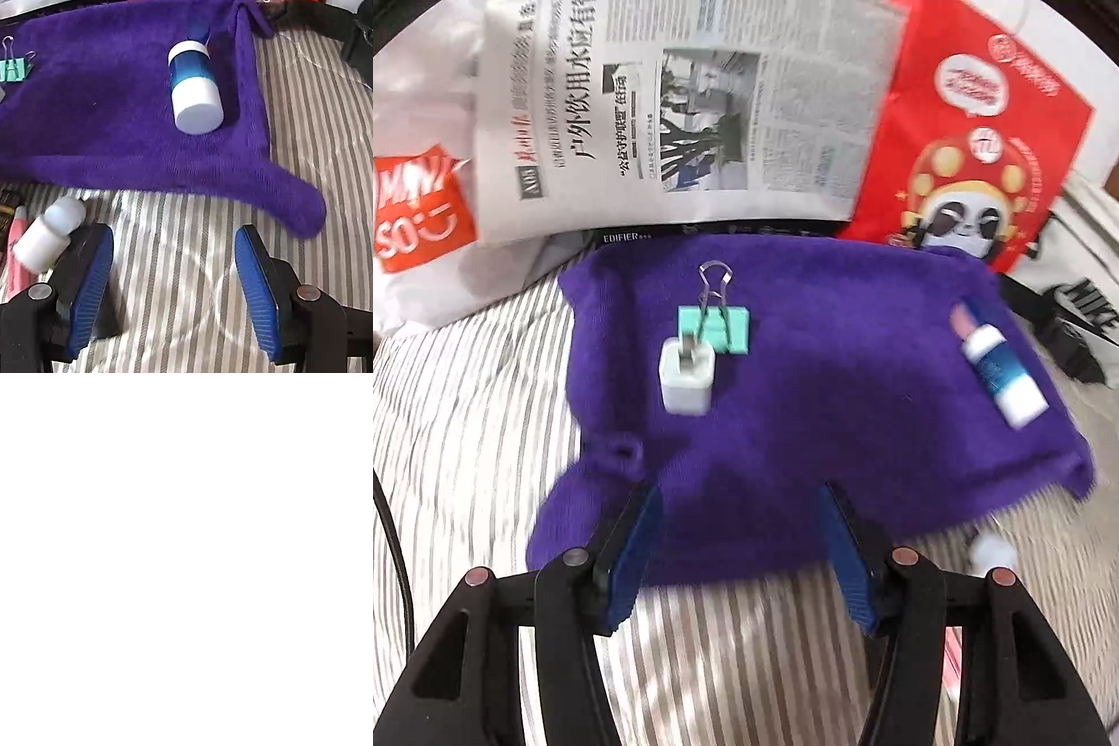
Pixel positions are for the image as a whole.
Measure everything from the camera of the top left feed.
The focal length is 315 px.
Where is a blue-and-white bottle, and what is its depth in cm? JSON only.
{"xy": [194, 86], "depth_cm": 22.4}
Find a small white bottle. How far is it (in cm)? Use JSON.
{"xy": [53, 237], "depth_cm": 18.8}
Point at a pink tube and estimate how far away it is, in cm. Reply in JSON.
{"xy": [15, 273], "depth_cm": 19.2}
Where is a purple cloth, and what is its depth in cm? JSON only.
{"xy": [106, 122], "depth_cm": 26.5}
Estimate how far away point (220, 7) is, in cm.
29.4
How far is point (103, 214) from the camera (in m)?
0.22
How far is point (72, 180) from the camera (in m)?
0.21
